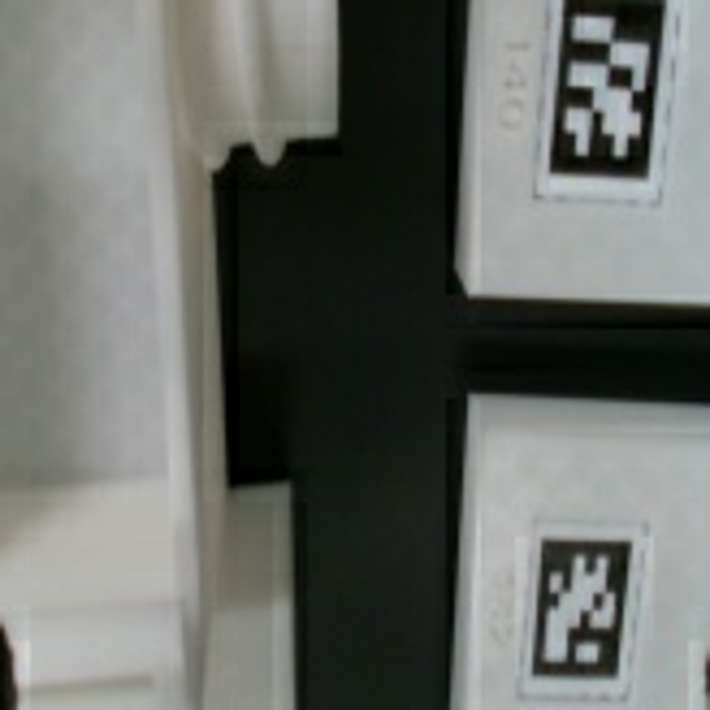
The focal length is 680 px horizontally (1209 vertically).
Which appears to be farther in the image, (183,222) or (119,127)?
(119,127)

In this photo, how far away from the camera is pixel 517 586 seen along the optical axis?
15.5 centimetres

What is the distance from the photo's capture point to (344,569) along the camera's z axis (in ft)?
0.541

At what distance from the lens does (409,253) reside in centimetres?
15.1

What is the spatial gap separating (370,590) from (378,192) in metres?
0.055

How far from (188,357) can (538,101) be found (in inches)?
2.90

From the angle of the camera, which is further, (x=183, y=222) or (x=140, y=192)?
(x=140, y=192)

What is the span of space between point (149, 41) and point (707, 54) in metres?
0.106

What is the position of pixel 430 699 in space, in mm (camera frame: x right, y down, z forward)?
(19, 48, 174)

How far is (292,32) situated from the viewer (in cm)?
10.3

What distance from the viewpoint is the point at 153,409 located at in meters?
0.153

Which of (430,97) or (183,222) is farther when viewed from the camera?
(430,97)

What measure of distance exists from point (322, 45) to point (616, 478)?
3.48 inches

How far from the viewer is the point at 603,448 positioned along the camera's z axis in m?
0.150

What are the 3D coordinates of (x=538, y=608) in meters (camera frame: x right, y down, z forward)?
(0.041, 0.032, 0.157)

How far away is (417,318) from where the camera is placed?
0.506 feet

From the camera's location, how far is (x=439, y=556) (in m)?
0.166

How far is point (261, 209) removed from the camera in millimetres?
147

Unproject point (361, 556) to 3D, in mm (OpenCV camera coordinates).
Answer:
(1, 27, 165)

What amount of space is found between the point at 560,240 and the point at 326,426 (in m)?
0.055

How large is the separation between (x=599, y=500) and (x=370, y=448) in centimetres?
5.0
